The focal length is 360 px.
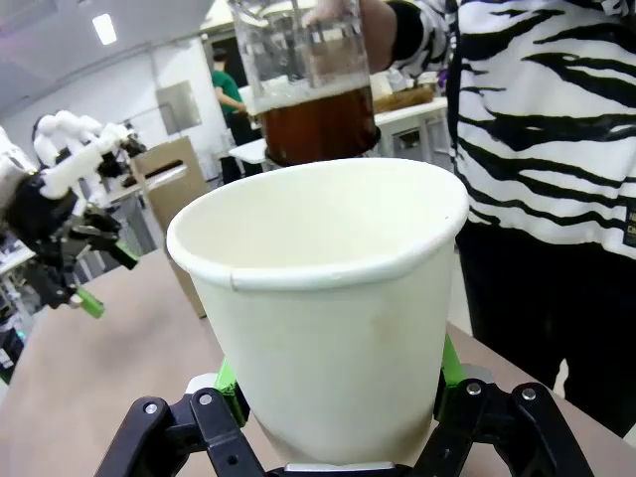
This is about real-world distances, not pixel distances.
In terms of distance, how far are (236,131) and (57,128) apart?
2.684 metres

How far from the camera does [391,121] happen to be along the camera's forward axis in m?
1.600

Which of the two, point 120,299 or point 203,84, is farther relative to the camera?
point 203,84

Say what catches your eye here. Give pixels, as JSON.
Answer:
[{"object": "cup", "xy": [327, 327]}]

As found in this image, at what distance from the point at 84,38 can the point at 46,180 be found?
4.440 meters

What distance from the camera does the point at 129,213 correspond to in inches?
81.54

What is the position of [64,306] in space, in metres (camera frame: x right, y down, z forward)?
(-0.535, 0.127, 0.624)

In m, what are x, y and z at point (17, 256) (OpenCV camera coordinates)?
(-1.790, 0.062, 1.618)

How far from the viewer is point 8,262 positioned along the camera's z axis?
5.134 ft

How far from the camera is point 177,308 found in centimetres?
50.5

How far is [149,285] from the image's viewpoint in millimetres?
601

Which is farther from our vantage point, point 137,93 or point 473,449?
point 137,93

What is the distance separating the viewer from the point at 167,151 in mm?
465

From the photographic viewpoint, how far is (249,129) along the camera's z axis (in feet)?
13.398

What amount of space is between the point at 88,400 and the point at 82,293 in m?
0.139

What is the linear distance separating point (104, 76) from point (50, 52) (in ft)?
6.882

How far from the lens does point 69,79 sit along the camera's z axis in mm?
4524

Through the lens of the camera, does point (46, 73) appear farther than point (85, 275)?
Yes
